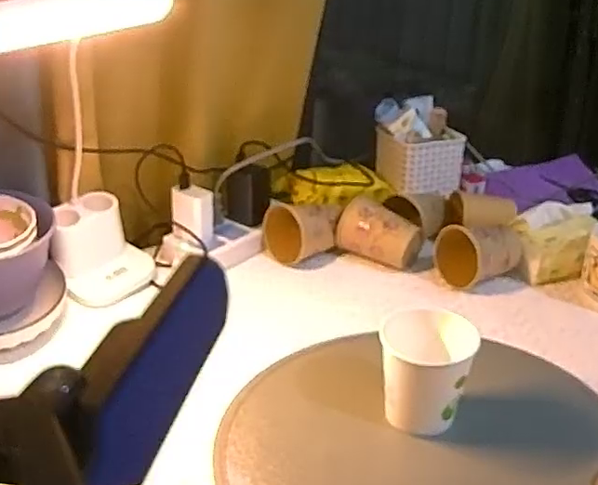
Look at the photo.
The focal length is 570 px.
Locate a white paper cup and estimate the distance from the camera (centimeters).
[428, 371], 37 centimetres

